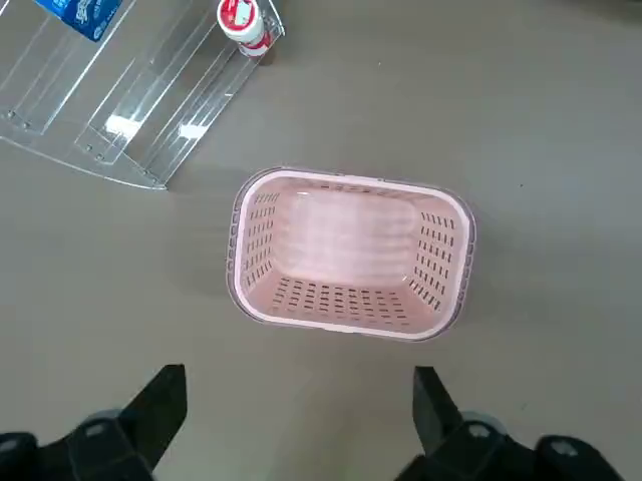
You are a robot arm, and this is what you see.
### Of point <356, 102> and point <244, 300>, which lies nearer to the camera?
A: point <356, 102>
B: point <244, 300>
B

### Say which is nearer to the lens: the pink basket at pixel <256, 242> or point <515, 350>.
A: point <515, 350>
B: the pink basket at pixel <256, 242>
B

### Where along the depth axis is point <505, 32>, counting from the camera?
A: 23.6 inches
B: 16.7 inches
A

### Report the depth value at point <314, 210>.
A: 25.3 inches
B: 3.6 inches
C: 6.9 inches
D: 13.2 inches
A

